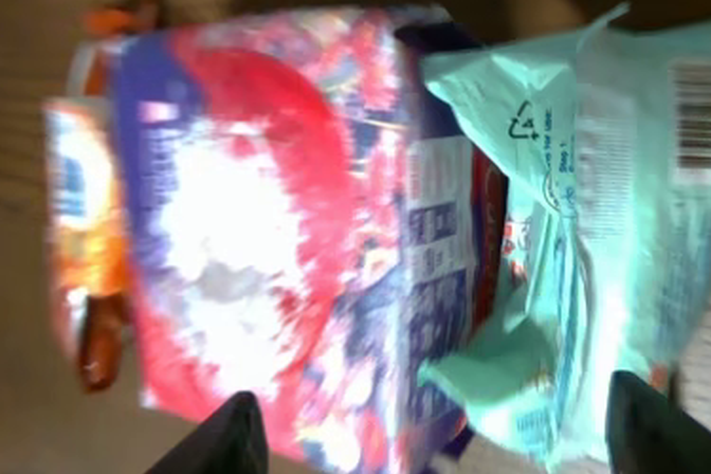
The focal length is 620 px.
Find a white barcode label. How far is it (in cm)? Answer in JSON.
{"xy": [700, 78], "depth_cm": 13.1}
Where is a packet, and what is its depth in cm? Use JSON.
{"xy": [611, 114], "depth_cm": 12.8}
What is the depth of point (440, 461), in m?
0.17
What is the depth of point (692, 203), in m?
0.13
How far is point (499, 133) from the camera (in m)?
0.14
